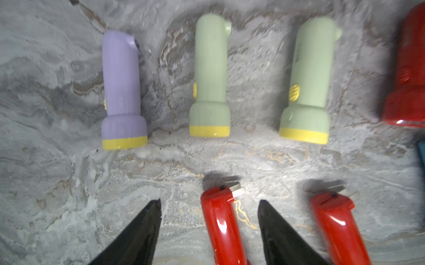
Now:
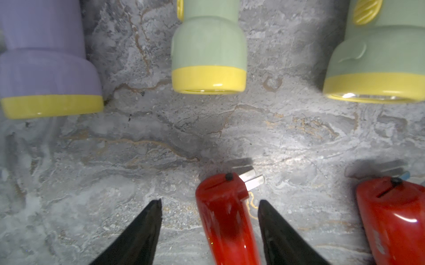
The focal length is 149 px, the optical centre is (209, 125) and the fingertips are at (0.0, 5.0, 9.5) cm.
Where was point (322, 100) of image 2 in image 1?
[282, 139]
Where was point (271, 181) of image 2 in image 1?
[252, 192]
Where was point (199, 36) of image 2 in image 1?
[204, 111]
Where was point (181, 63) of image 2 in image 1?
[194, 123]
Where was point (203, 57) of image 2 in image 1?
[206, 122]
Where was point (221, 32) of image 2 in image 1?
[215, 108]
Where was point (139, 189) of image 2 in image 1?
[163, 195]
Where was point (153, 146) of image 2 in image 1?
[173, 166]
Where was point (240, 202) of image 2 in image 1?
[230, 208]
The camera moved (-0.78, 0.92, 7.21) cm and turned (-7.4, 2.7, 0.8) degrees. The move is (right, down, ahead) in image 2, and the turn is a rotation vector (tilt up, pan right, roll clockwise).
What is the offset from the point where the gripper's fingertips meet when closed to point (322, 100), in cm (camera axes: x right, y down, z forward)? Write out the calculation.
Match in image 1: (282, 139)
Lens distortion: small
Corrected for the turn = (282, 139) rotated by (7.4, -2.7, -0.8) degrees = (273, 119)
Disparity in x = 273 - 322 = -49 px
Pixels from centre = 273 - 209 = 64 px
Depth = (focal length × move right - pixels from centre × move ahead) / disparity = (149 × (-0.78) - 64 × 7.21) / (-49) = (-116.22 - 461.44) / (-49) = -577.66 / (-49) = 11.8 cm
Right of the camera ≈ 9.0 cm
Down from the camera ≈ -1.8 cm
Offset = (right, down, depth) - fingertips = (9.0, -1.8, 11.8) - (0.0, 5.0, 9.5) = (9.0, -6.8, 2.3) cm
Between the fingers? no
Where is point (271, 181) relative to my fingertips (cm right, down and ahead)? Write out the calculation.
Match in image 1: (252, 192)
Lens distortion: small
Corrected for the turn = (252, 192) rotated by (7.4, -2.7, -0.8) degrees = (243, 169)
Disparity in x = 243 - 271 = -28 px
Pixels from centre = 243 - 209 = 34 px
Depth = (focal length × move right - pixels from centre × move ahead) / disparity = (149 × (-0.78) - 34 × 7.21) / (-28) = (-116.22 - 245.14) / (-28) = -361.36 / (-28) = 12.9 cm
Right of the camera ≈ 5.4 cm
Down from the camera ≈ 4.6 cm
Offset = (right, down, depth) - fingertips = (5.4, 4.6, 12.9) - (0.0, 5.0, 9.5) = (5.4, -0.4, 3.4) cm
Between the fingers? no
